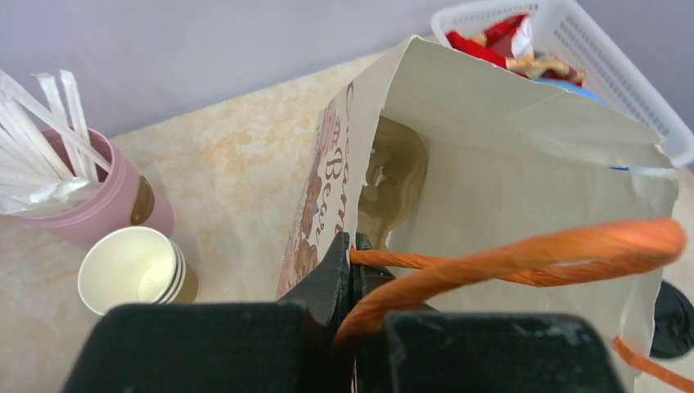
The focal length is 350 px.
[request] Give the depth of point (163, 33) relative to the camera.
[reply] 44.7 cm or so.
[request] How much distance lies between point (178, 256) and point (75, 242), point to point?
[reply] They're about 11.8 cm apart.
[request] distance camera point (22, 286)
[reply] About 43.2 cm.
